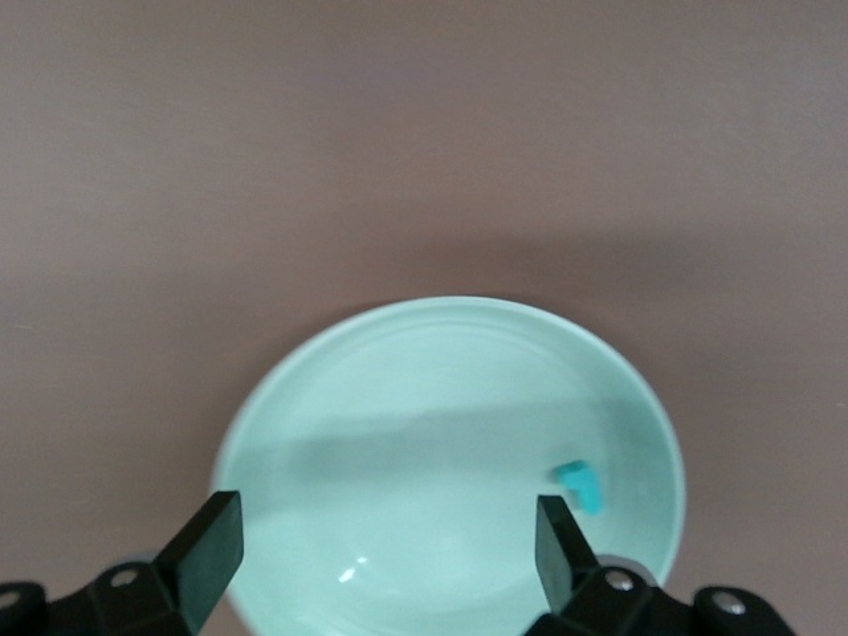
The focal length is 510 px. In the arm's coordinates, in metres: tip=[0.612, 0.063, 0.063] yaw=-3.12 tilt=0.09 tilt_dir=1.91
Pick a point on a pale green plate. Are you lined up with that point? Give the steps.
Pale green plate: pixel (390, 457)
Where the gripper would land: (397, 424)
Offset right in the picture: about -0.003 m
Offset up in the picture: about -0.017 m
Picture right, in the arm's axes = (cos(yaw), sin(yaw)) = (cos(-3.12), sin(-3.12)) = (-1.000, -0.022)
Picture up, in the arm's axes = (-sin(yaw), cos(yaw)) = (0.022, -1.000)
Move = offset right * picture right + offset up * picture up = -0.003 * (-1.000, -0.022) + (-0.017) * (0.022, -1.000) = (0.003, 0.017) m
Goal = tip + move = (0.612, 0.063) + (0.003, 0.017) = (0.615, 0.080) m
Length of the move = sqrt(0.003^2 + 0.017^2) = 0.017 m
Lined up (within 0.02 m)? 0.017 < 0.02, so yes
